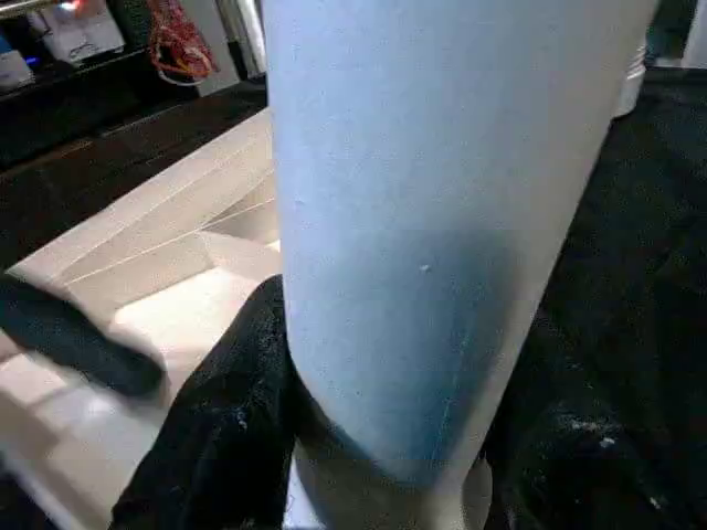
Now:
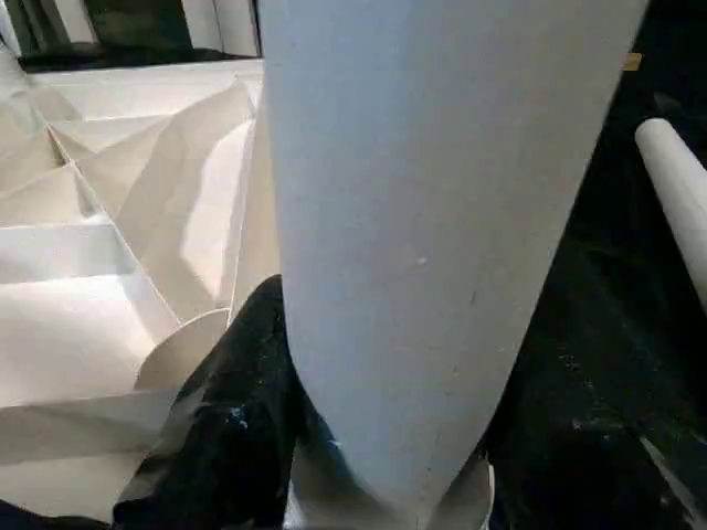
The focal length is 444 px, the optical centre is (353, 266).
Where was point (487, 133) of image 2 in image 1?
out of view
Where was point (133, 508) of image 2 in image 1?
on the gripper
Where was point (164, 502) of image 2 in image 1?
on the gripper
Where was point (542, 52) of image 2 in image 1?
out of view
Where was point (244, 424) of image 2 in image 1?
on the gripper
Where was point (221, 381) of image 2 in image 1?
on the gripper
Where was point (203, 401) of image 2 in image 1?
on the gripper
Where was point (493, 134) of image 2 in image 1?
out of view
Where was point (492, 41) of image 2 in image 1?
out of view
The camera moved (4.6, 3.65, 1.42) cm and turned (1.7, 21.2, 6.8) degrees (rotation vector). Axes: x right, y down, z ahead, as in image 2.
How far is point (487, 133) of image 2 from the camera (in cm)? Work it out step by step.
Match in image 1: out of view, so can't triangulate
Depth by eye: about 4.3 cm
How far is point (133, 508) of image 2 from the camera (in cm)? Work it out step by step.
Match in image 1: it moves with the camera, so can't triangulate
Depth by eye: about 4.8 cm
